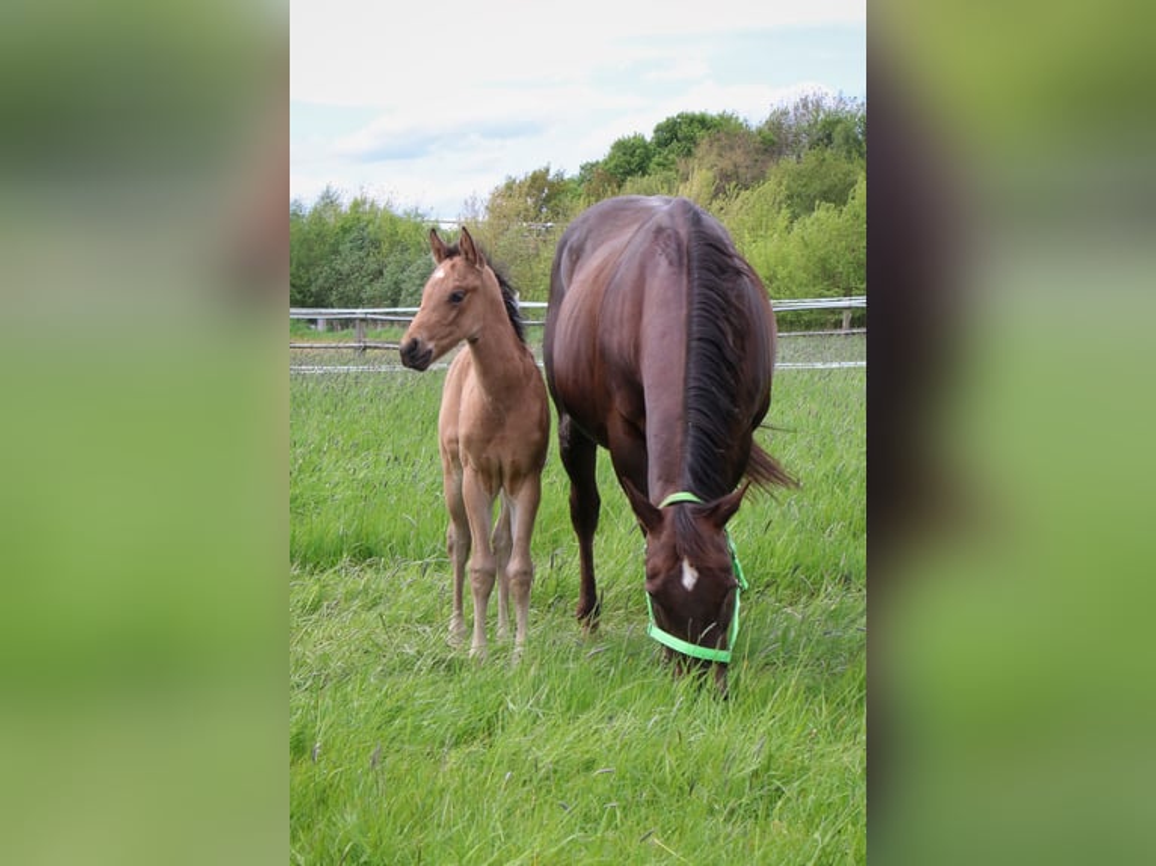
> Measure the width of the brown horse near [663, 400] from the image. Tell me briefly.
The true width of the brown horse near [663, 400] is 1.9 ft.
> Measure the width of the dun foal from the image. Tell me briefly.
The true width of the dun foal is 1.1 ft.
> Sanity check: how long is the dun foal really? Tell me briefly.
Physically, the dun foal is about 4.4 ft in length.
